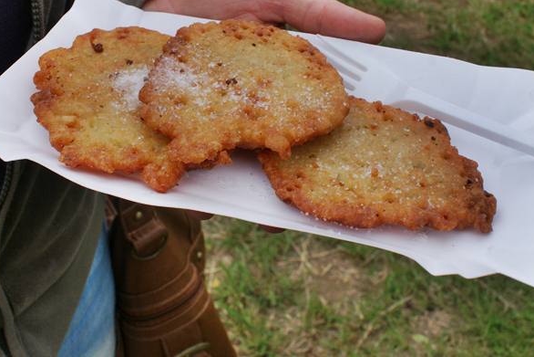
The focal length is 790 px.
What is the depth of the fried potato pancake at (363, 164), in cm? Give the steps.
Opposite edges: (258, 153), (496, 209)
True span ≈ 11.4 cm
Span in pixels = sqrt((496 - 258)^2 + (209 - 153)^2) = 244 px
Distance from the camera = focal length * true span / span in pixels = 790 * 11.4 / 244 = 36.9 cm
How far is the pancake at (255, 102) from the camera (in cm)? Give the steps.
Opposite edges: (138, 97), (347, 95)
True span ≈ 10.4 cm
Span in pixels = sqrt((347 - 138)^2 + (97 - 95)^2) = 209 px
Distance from the camera = focal length * true span / span in pixels = 790 * 10.4 / 209 = 39.3 cm
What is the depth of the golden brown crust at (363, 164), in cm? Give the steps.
Opposite edges: (258, 153), (496, 209)
True span ≈ 11.4 cm
Span in pixels = sqrt((496 - 258)^2 + (209 - 153)^2) = 244 px
Distance from the camera = focal length * true span / span in pixels = 790 * 11.4 / 244 = 36.9 cm
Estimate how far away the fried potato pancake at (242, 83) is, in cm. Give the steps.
Opposite edges: (139, 93), (346, 93)
True span ≈ 10.4 cm
Span in pixels = 346 - 139 = 207 px
Distance from the camera = focal length * true span / span in pixels = 790 * 10.4 / 207 = 39.7 cm
